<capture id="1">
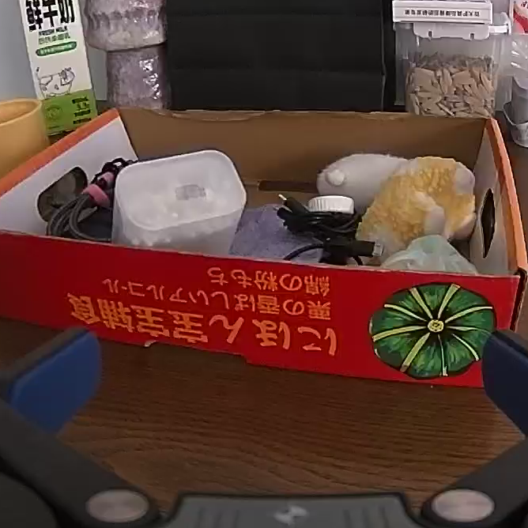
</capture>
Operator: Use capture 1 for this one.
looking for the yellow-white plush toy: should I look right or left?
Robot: Right
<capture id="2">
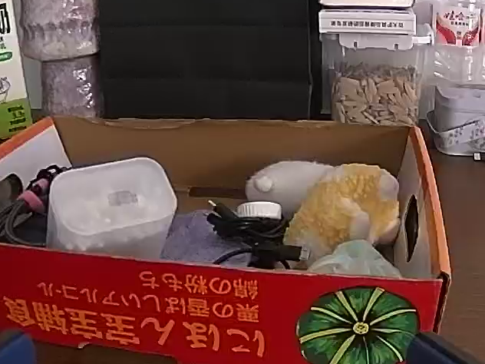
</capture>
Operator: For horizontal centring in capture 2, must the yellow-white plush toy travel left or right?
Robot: Left
